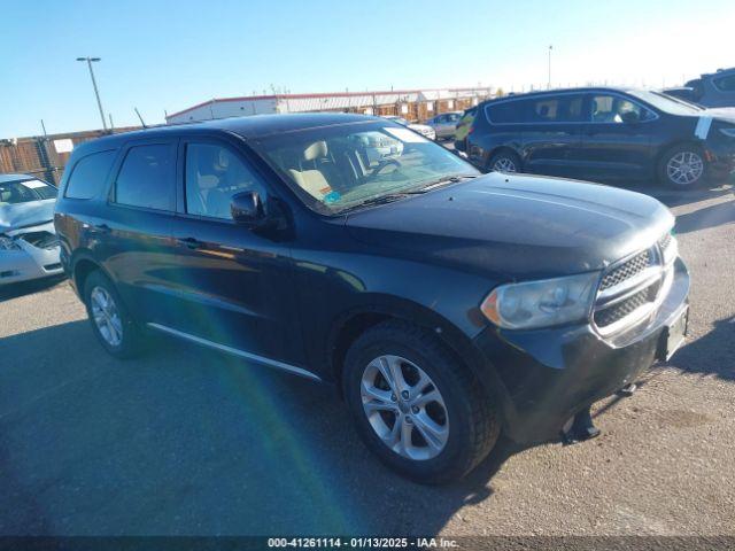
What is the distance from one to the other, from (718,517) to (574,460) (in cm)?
65

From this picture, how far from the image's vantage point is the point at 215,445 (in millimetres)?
3359

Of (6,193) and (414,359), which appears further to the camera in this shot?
(6,193)

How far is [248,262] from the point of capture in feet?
10.6

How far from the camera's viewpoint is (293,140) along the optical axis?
140 inches

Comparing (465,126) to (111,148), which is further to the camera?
(465,126)

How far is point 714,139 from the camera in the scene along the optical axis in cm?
809

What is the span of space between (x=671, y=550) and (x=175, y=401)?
10.3 ft

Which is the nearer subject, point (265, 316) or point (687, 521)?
point (687, 521)

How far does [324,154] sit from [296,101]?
43484 millimetres

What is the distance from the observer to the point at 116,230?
4320 mm

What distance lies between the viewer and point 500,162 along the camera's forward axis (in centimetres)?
1017

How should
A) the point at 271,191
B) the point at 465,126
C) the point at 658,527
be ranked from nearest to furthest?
the point at 658,527
the point at 271,191
the point at 465,126

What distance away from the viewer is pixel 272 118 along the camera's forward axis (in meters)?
4.02

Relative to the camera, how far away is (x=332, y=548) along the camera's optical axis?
2.46 meters

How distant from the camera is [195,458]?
10.7 feet

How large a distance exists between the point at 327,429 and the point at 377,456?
0.52 m

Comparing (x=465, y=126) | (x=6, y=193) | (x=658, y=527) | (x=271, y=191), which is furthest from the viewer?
(x=465, y=126)

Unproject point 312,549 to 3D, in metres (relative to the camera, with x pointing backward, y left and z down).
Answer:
(-2.49, 0.24, 1.22)

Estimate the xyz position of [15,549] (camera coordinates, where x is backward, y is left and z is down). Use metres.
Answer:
(-2.70, 1.70, 1.32)

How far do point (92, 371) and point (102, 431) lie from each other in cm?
117

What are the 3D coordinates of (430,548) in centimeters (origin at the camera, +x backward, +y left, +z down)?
(-240, -27, 117)

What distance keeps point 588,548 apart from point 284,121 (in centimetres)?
311
